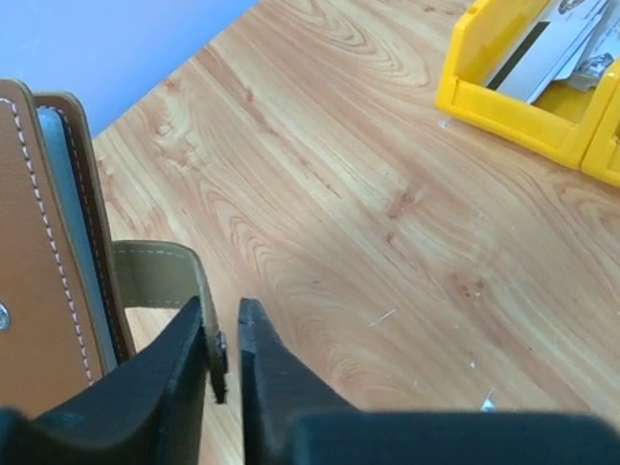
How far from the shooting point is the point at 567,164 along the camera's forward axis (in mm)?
421

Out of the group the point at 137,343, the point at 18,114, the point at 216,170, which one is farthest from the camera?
the point at 216,170

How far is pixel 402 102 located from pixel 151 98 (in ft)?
0.94

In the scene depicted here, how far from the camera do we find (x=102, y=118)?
66.4 centimetres

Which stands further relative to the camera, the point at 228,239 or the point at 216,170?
the point at 216,170

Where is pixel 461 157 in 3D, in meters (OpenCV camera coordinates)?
(0.119, -0.059, 0.480)

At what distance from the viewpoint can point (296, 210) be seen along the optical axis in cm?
51.0

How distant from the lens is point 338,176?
511 mm

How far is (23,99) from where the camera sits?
0.10 m

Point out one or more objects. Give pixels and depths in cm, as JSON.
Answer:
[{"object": "yellow tray", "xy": [520, 118], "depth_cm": 43.4}]

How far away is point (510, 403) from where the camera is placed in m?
0.39

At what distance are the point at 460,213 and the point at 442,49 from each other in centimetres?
16.8

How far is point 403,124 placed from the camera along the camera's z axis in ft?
1.69

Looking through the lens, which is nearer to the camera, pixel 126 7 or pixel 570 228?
pixel 570 228

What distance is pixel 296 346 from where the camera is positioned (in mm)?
452

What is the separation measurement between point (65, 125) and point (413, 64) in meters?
0.47

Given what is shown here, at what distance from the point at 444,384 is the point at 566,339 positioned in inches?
3.25

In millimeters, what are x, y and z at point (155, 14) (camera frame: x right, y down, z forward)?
(-170, -239, 624)
